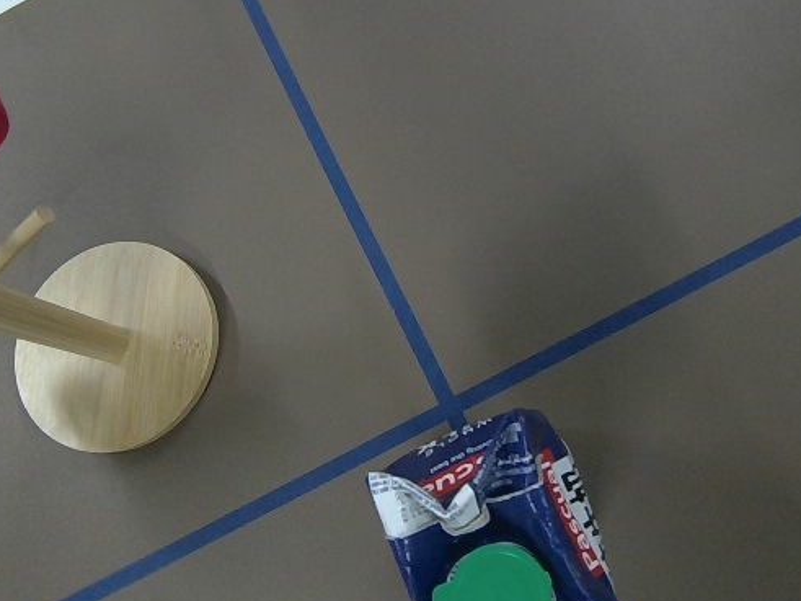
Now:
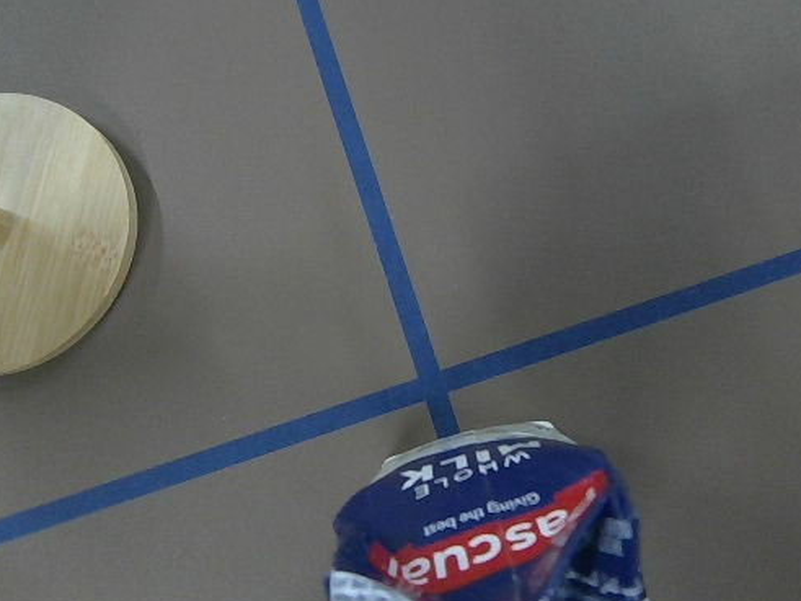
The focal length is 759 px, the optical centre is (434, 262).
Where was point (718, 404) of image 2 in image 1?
[667, 388]
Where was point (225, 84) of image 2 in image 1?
[268, 210]
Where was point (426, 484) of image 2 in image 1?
[431, 448]
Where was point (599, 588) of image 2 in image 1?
[512, 463]
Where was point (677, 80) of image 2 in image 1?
[599, 152]
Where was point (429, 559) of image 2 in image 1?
[433, 483]
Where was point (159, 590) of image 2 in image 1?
[270, 592]
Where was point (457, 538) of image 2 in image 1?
[448, 469]
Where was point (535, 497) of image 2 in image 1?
[491, 437]
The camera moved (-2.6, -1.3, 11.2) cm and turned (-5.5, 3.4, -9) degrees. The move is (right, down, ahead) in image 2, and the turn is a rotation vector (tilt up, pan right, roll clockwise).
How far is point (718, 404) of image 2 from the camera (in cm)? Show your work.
Match in image 1: (667, 388)
Lens distortion: small
Corrected for the turn = (667, 388) rotated by (5.5, -3.4, 9) degrees = (600, 343)
Shift in x = 600 - 718 = -118 px
Pixels from centre = 600 - 434 = 166 px
Depth = (focal length * move right - pixels from centre * move ahead) / shift = (759 * (-2.6) - 166 * 11.2) / (-118) = (-1973.4 - 1859.2) / (-118) = -3832.6 / (-118) = 32.5 cm
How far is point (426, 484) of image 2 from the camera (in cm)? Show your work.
Match in image 1: (431, 448)
Lens distortion: small
Corrected for the turn = (431, 448) rotated by (5.5, -3.4, 9) degrees = (364, 367)
Shift in y = 367 - 484 = -117 px
Pixels from centre = 367 - 262 = 105 px
Depth = (focal length * move down - pixels from centre * move ahead) / shift = (759 * (-1.3) - 105 * 11.2) / (-117) = (-986.7 - 1176) / (-117) = -2162.7 / (-117) = 18.5 cm
